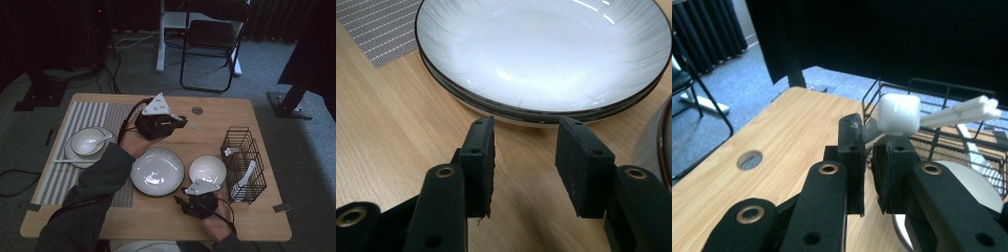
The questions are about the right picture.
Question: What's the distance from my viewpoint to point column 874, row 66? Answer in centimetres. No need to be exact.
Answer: Somewhere near 139 cm.

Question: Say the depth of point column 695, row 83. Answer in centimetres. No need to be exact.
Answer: 196 cm or so.

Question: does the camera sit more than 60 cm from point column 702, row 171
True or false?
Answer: false

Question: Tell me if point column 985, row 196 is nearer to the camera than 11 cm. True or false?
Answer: false

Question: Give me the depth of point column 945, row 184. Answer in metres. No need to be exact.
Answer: About 0.06 m.

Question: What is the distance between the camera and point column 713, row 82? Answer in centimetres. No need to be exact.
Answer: Depth: 195 cm.

